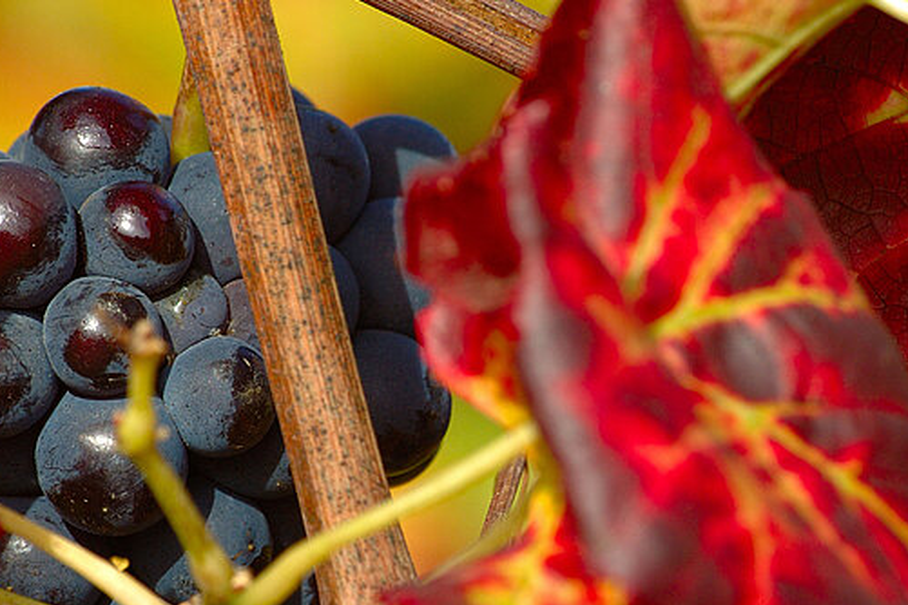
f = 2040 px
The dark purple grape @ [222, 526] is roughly 15 mm across.
